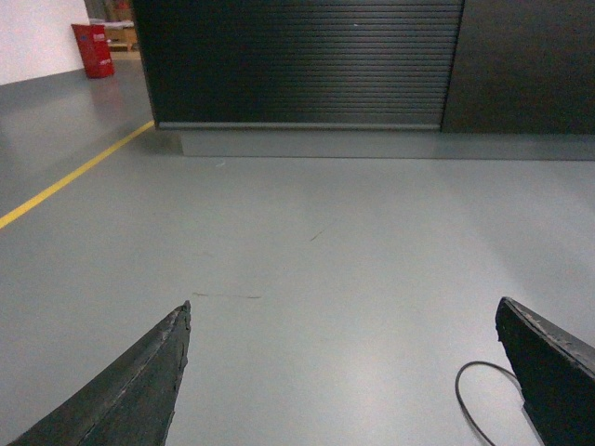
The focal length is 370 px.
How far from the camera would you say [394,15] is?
4.847 feet

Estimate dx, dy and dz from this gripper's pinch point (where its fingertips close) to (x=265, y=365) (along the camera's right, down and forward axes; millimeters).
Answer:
(-94, 254, 683)

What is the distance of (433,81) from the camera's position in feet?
5.216

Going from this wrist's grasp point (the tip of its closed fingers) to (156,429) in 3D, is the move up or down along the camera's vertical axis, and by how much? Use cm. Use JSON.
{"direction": "down", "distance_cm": 2.1}

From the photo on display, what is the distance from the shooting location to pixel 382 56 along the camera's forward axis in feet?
5.130

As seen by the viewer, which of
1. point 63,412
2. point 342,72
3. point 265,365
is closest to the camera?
point 63,412

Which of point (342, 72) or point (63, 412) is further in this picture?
point (342, 72)

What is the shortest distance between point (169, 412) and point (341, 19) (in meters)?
1.691

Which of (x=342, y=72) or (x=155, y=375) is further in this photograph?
(x=342, y=72)

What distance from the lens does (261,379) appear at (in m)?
0.759

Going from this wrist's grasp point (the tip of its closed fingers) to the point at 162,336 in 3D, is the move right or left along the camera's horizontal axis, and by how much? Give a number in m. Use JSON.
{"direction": "left", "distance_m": 0.041}

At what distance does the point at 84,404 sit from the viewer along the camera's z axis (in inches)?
2.67

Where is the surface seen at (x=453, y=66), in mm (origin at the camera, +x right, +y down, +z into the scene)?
(603, -687, 1542)

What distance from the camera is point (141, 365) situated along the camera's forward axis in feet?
0.251

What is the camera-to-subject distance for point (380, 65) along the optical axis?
62.38 inches

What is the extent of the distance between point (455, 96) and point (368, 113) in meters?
0.367

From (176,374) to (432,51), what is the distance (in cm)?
172.5

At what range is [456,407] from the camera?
0.711m

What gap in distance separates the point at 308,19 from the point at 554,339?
1.695 metres

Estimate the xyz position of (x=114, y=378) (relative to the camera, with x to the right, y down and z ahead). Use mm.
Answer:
(-37, 28, 73)

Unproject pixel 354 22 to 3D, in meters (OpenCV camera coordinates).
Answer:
(0.195, -0.849, 1.507)

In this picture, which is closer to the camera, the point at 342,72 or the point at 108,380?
the point at 108,380

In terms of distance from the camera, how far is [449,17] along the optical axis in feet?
4.777

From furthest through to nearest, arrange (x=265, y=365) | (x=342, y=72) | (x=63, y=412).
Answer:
1. (x=342, y=72)
2. (x=265, y=365)
3. (x=63, y=412)

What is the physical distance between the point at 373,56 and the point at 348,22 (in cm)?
16.6

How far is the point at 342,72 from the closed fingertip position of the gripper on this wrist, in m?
1.682
